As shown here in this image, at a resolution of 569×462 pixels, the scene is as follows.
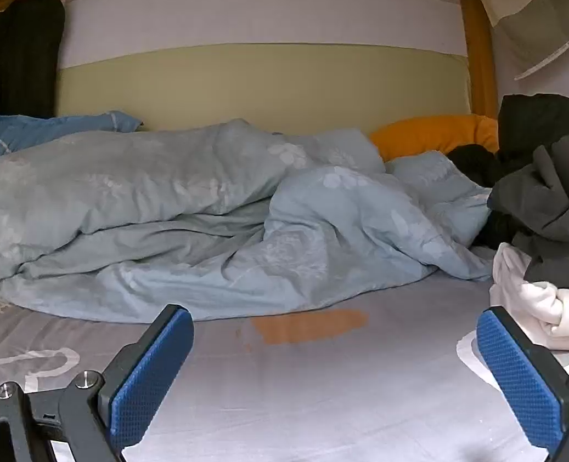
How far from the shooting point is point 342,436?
0.195m

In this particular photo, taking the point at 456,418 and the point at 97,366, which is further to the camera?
the point at 97,366

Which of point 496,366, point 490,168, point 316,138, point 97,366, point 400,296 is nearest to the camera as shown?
point 496,366

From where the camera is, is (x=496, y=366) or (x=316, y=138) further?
(x=316, y=138)

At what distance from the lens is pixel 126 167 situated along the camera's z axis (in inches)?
23.71

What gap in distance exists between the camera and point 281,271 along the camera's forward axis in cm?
42.3

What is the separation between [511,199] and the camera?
241 millimetres

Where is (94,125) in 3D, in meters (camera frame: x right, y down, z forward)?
(-0.546, -0.282, 0.806)

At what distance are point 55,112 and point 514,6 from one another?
152.0 cm

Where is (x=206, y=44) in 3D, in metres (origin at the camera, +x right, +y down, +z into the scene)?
(-0.257, -0.564, 0.901)

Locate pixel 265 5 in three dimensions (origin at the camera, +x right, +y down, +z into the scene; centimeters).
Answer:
(-8.4, -71.3, 89.7)

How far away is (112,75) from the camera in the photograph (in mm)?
874

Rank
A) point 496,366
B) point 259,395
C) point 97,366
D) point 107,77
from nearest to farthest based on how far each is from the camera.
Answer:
point 496,366, point 259,395, point 97,366, point 107,77

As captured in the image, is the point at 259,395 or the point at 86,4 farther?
the point at 86,4

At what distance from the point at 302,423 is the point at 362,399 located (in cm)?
5.2

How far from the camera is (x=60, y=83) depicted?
0.848 metres

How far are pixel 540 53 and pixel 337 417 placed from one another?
104.9 centimetres

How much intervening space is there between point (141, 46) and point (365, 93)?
740mm

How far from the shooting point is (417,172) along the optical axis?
0.728 m

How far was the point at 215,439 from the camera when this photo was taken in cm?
19.9

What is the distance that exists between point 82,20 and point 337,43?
88.2cm

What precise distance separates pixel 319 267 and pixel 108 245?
1.142 feet

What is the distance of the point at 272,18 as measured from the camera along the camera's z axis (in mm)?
910
